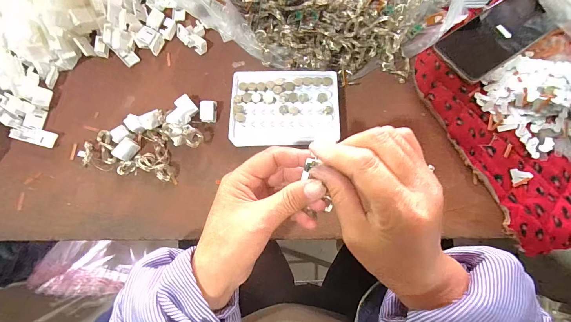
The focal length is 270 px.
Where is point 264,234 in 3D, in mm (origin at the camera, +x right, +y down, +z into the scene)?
(-17, 59, 221)

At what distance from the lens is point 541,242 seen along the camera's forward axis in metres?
0.31

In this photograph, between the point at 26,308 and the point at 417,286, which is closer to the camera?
the point at 417,286

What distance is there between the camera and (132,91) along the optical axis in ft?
1.27

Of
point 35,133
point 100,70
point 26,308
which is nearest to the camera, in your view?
point 35,133

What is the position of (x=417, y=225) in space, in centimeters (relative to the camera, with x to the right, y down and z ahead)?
(8.0, 3.9, 16.6)

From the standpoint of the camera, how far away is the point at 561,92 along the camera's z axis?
1.112 ft

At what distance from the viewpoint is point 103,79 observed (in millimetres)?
392

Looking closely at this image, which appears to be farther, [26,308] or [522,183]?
[26,308]

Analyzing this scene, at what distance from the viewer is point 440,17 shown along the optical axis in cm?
35.5

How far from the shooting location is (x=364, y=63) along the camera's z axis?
1.227 feet

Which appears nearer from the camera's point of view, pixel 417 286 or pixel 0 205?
pixel 417 286

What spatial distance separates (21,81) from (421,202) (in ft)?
1.64

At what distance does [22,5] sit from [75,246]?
601 mm

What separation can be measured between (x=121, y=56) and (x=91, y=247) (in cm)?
60.6

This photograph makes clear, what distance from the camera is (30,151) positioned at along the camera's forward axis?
13.92 inches

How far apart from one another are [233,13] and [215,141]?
0.18 meters

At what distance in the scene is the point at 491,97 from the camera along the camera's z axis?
0.36 metres

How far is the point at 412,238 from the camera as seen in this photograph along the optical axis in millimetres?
173

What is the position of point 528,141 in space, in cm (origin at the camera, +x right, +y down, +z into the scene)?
(30.1, -2.5, 34.1)

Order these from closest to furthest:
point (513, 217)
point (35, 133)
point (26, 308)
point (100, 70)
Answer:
point (513, 217) < point (35, 133) < point (100, 70) < point (26, 308)

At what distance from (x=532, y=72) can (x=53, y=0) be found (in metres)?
0.61

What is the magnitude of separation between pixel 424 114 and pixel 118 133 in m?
0.39
